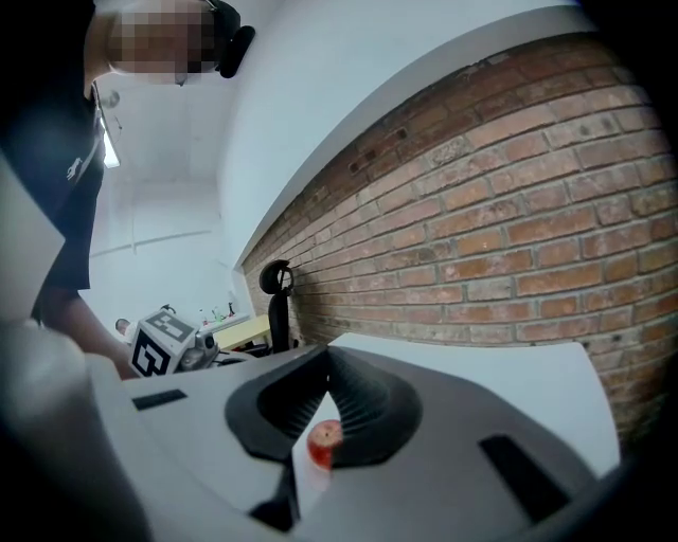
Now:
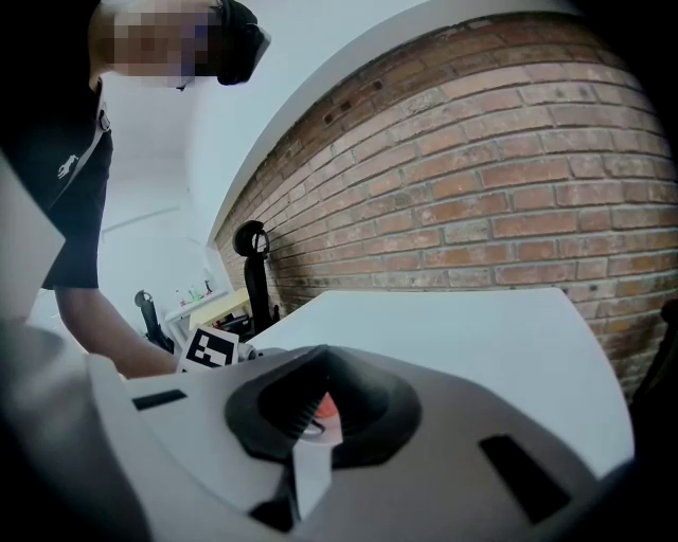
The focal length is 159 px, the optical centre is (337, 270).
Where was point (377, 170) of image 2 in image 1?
[402, 223]
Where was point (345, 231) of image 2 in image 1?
[369, 279]
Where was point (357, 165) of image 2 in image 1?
[382, 217]
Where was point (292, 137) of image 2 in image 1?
[320, 182]
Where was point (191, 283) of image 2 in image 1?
[215, 304]
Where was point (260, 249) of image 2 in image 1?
[284, 284]
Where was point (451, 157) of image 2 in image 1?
[477, 212]
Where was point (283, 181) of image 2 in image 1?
[310, 223]
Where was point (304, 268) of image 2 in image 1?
[326, 307]
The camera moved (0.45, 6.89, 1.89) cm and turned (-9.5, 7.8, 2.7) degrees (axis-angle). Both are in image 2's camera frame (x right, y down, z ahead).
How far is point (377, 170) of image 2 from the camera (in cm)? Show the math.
In image 1: (402, 223)
Lens distortion: too large to triangulate
Depth ≈ 39.6 cm
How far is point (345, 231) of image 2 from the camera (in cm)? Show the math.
In image 1: (369, 279)
Lens distortion: small
Corrected for the turn = (369, 279) rotated by (9.5, -7.8, -2.7) degrees = (347, 252)
Shift in y = 252 − 231 = 21 px
Pixels from centre = 252 − 270 = -18 px
Depth = (focal length × move down − pixels from centre × move ahead) ÷ shift = (159 × 6.89 − (-18) × 1.89) ÷ 21 = (1095.51 − (-34.02)) ÷ 21 = 1129.53 ÷ 21 = 53.8 cm
